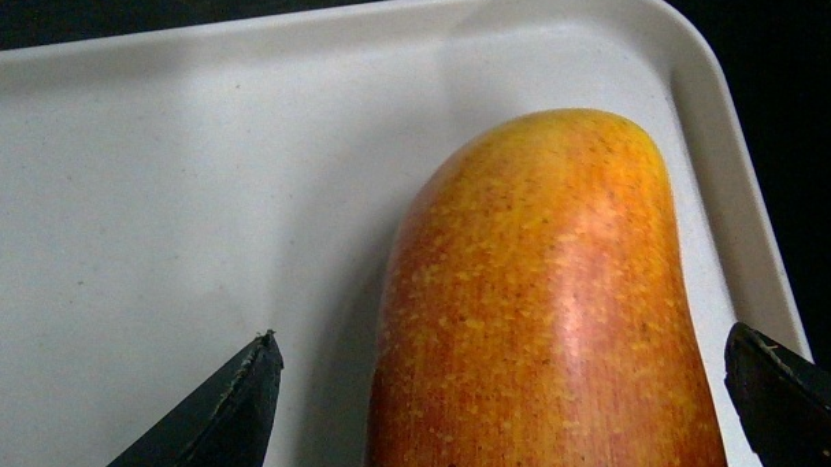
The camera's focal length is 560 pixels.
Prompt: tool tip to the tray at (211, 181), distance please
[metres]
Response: 0.083 m

